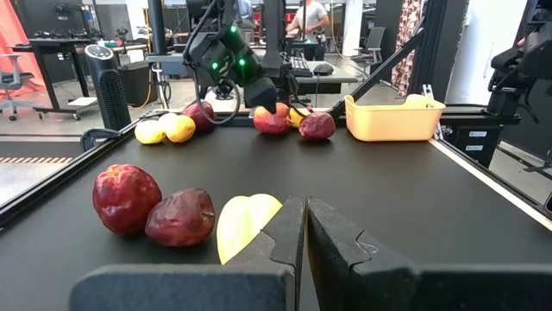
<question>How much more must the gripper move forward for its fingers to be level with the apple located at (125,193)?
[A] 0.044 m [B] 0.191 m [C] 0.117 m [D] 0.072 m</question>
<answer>B</answer>
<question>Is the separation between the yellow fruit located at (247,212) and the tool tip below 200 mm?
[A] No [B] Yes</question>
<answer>B</answer>
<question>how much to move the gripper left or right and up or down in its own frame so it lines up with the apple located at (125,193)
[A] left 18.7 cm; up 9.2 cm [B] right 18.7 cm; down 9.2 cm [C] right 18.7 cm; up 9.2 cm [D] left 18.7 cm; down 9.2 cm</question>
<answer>D</answer>
